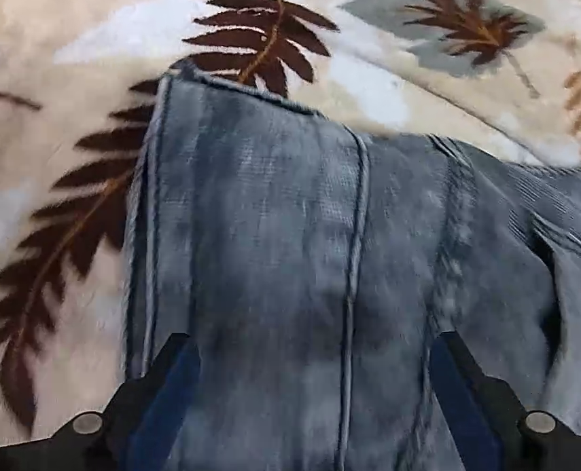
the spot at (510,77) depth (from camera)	233 millimeters.
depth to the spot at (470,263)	137 millimeters.
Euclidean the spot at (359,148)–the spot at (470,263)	56 millimeters.
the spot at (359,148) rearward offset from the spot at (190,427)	24 millimeters.
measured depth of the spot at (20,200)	128 millimeters.
